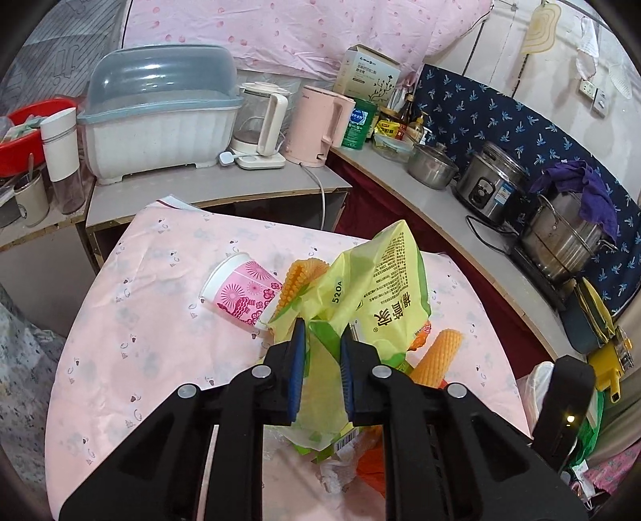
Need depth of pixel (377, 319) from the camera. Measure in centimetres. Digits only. 17
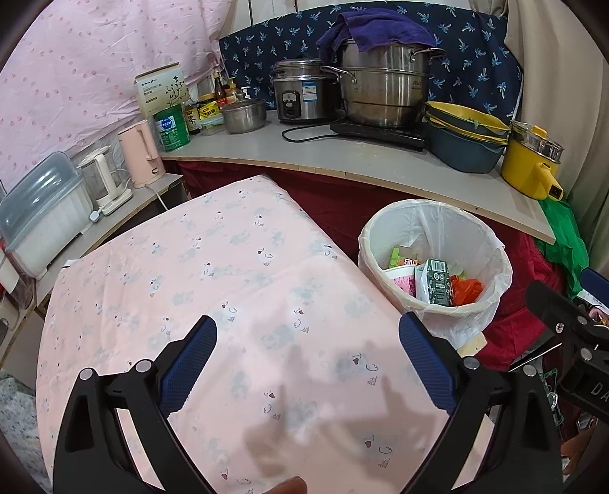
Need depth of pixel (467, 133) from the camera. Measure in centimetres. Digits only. 38
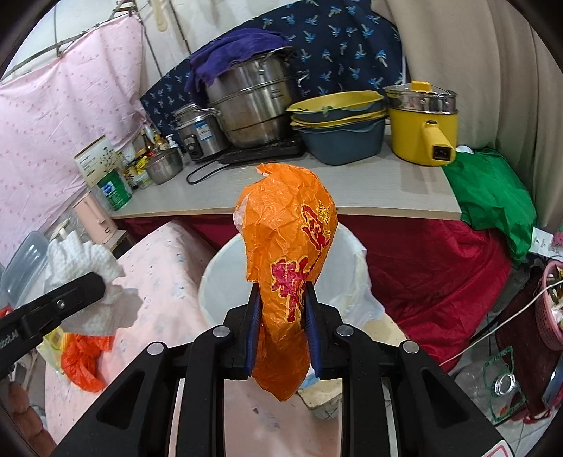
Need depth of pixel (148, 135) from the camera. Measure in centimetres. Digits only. 101
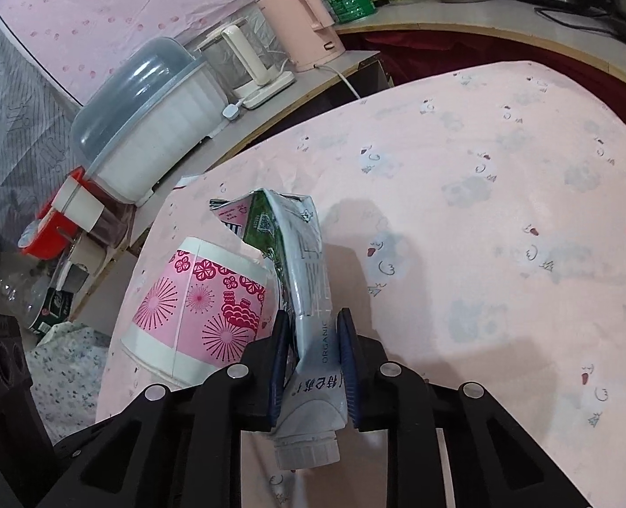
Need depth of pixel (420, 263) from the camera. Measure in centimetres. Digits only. 16
